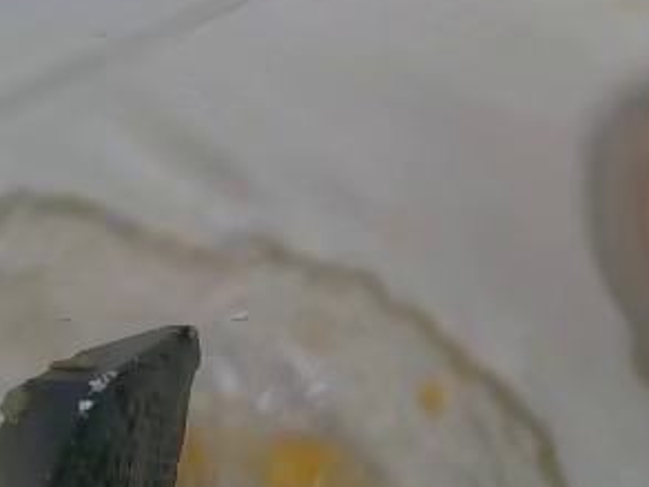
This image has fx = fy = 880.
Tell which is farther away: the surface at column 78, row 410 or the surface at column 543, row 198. The surface at column 543, row 198.
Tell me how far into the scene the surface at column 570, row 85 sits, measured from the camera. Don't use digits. Thirty-one centimetres.
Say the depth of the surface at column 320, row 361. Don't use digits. Twenty-six centimetres.
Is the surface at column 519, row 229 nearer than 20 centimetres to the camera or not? No.
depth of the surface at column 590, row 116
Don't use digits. Thirty-one centimetres.
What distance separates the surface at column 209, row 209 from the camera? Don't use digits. Twenty-eight centimetres.
